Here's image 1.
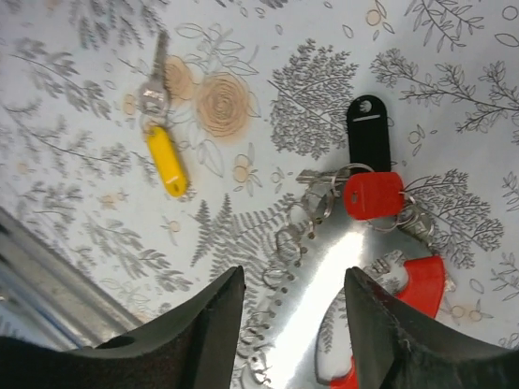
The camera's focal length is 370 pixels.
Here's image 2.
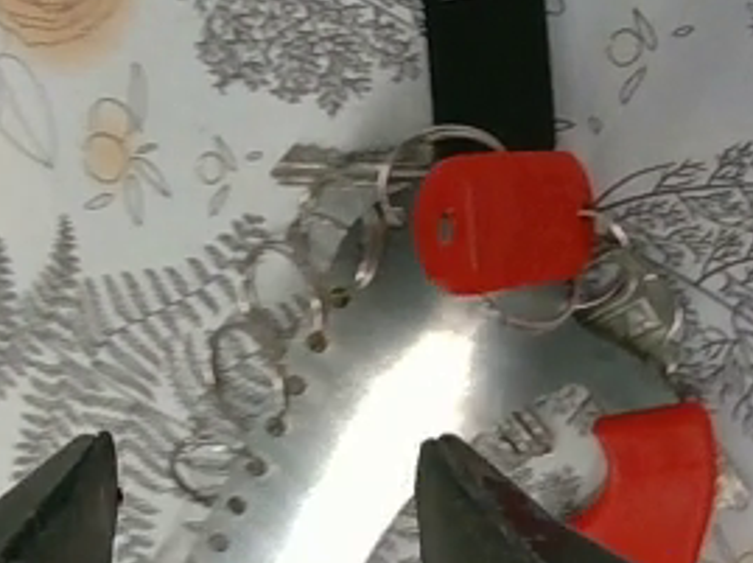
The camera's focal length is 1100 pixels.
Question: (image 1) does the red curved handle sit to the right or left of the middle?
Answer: right

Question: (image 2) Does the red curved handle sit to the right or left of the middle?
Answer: right

